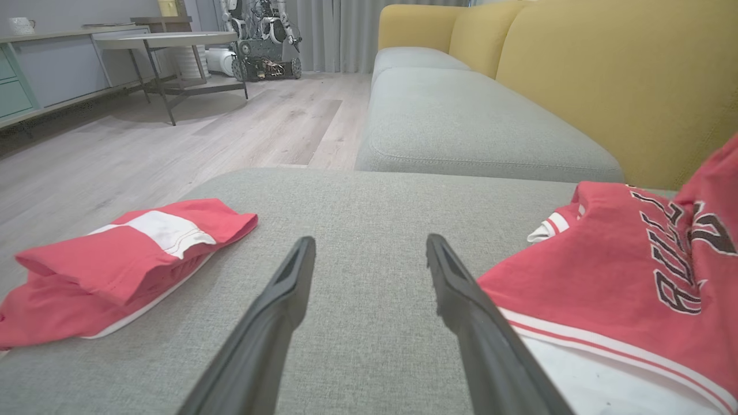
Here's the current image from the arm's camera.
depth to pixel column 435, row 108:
2.3 feet
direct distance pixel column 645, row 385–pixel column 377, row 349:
0.5 feet
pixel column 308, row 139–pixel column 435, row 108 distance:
3.1 feet
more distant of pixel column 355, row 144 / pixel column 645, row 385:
pixel column 355, row 144
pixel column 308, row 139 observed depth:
5.0 feet
